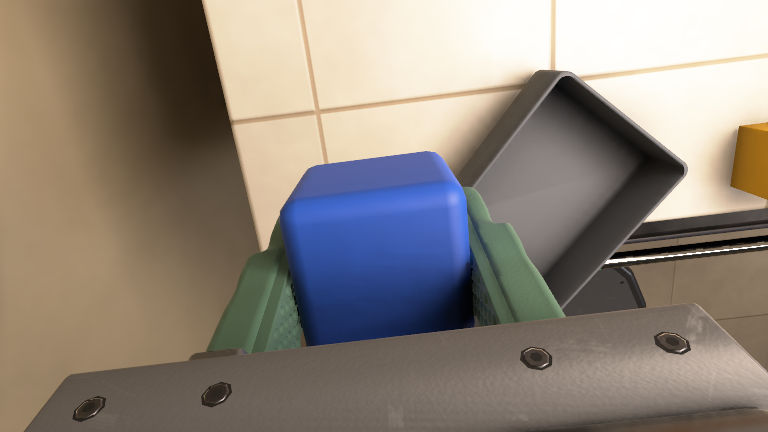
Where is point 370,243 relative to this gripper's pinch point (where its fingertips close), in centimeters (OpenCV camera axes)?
(-0.2, 0.5, -5.0)

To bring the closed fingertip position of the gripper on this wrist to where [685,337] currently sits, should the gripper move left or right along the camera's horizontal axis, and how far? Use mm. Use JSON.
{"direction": "right", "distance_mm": 48}

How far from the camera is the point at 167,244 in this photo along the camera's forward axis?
2.399ft

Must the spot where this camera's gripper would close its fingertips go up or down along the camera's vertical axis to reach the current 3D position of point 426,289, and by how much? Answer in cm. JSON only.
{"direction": "down", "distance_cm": 1.8}

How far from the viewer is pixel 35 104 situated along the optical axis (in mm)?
488

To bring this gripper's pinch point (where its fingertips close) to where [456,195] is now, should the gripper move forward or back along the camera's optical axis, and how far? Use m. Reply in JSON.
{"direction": "back", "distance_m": 0.052}

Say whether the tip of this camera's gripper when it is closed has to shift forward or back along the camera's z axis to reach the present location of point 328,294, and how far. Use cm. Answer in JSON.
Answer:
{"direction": "back", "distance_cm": 4.5}

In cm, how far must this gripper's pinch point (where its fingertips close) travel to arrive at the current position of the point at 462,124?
20.5

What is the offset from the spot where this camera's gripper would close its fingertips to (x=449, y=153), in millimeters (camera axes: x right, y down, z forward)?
(53, -52, 188)

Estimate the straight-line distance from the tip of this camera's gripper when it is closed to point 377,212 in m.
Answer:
0.052

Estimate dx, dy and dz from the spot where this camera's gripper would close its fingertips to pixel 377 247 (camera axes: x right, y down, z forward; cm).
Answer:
(0.0, 0.6, -4.9)

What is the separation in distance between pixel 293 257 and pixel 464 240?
0.045 metres

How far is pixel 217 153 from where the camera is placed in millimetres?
991

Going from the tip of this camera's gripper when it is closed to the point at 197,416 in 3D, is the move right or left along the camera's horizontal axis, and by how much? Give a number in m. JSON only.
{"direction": "left", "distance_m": 0.027}

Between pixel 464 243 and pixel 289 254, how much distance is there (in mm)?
46

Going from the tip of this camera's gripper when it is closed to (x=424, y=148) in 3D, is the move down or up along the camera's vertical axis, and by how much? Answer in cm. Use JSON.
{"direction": "up", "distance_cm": 5.5}

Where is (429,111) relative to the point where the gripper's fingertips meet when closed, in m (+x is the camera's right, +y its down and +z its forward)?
(0.036, -0.083, 0.177)

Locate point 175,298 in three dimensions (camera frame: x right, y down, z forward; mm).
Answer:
(-346, 137, 736)

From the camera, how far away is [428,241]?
0.114m

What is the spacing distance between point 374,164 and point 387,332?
0.171 ft
